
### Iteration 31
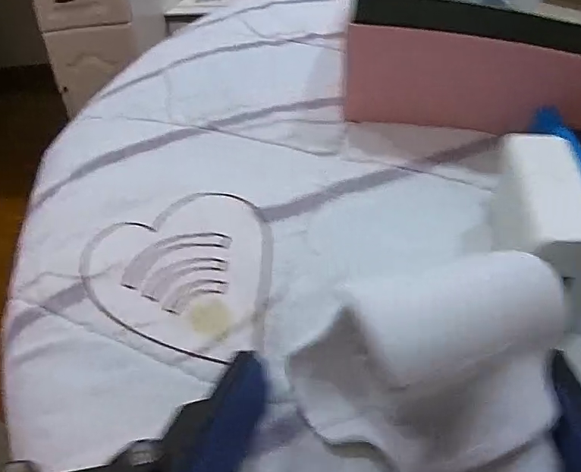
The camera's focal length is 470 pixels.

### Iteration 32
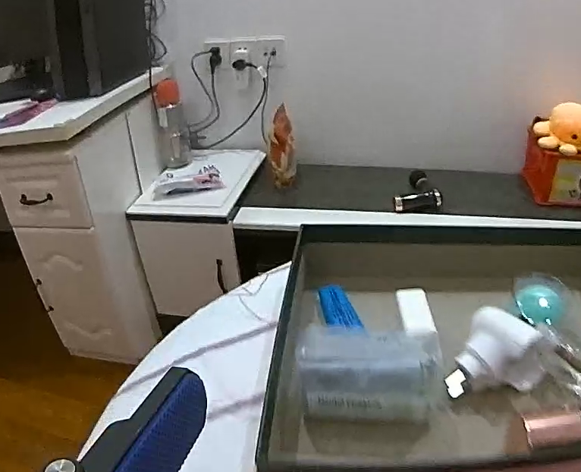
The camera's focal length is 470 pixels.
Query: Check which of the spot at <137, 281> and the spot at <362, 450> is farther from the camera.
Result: The spot at <137, 281> is further away.
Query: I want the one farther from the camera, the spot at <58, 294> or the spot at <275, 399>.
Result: The spot at <58, 294> lies farther out.
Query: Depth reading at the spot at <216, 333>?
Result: 38.5 centimeters or so.
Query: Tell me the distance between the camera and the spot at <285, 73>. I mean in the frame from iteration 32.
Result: Approximately 132.8 centimeters.
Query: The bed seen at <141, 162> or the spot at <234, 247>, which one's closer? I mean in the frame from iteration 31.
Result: The spot at <234, 247> is nearer the lens.
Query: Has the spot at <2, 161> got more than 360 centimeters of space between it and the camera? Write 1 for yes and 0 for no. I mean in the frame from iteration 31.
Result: 0
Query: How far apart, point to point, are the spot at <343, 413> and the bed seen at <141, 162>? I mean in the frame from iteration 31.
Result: Close to 13.0 centimeters.
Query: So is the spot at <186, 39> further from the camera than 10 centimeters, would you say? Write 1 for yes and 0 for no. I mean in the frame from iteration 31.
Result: 1
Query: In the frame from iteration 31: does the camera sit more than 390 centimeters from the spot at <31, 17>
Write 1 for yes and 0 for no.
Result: 0
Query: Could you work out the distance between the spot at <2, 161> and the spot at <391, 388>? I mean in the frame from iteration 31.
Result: I get 179.2 centimeters.
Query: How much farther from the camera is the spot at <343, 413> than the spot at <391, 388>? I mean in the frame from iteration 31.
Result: The spot at <343, 413> is 2.7 centimeters farther back.
